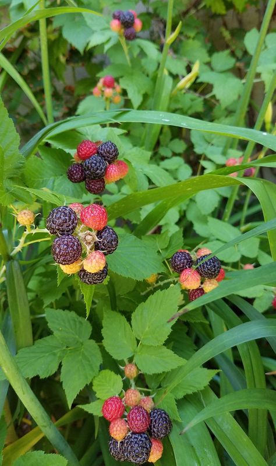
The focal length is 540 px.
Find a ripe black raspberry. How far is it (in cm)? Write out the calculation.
Pixel: (62, 220)
Opposite edges: (46, 227), (75, 214)
Apparent span = √((75 − 46)² + (227 − 214)²) = 32 px
Actual span ≈ 1.3 cm
Depth = focal length × actual span / apparent span = 540 × 1.3 / 32 = 21.9 cm
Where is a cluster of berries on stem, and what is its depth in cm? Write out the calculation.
Pixel: (135, 424)
Opposite edges: (124, 368), (142, 463)
Apparent span = √((142 − 124)² + (463 − 368)²) = 97 px
Actual span ≈ 4.4 cm
Depth = focal length × actual span / apparent span = 540 × 4.4 / 97 = 24.5 cm
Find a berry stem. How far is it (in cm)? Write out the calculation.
Pixel: (125, 49)
Opposite edges: (120, 35), (130, 66)
Apparent span = √((130 − 120)² + (66 − 35)²) = 33 px
Actual span ≈ 2.5 cm
Depth = focal length × actual span / apparent span = 540 × 2.5 / 33 = 40.9 cm
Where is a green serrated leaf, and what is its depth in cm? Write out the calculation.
Pixel: (81, 368)
Opposite edges: (68, 405), (87, 322)
Apparent span = √((87 − 68)² + (405 − 322)²) = 85 px
Actual span ≈ 4.2 cm
Depth = focal length × actual span / apparent span = 540 × 4.2 / 85 = 26.7 cm
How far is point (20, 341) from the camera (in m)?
0.288
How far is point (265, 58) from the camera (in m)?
0.429
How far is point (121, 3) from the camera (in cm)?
45.8
